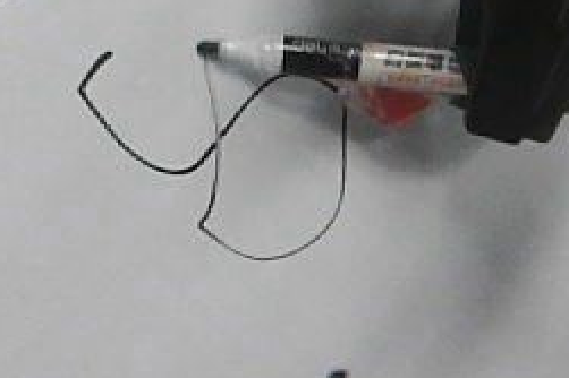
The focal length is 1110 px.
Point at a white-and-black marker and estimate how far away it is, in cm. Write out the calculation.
Pixel: (429, 71)
Opposite edges: (198, 45), (461, 74)
Size in pixels = √((461 - 198)² + (74 - 45)²) = 265 px
Real size ≈ 9.5 cm
Depth = focal length × real size / size in pixels = 1110 × 9.5 / 265 = 39.8 cm
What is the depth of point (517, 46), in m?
0.364
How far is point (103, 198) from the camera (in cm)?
38.1
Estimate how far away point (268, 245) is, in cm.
40.9
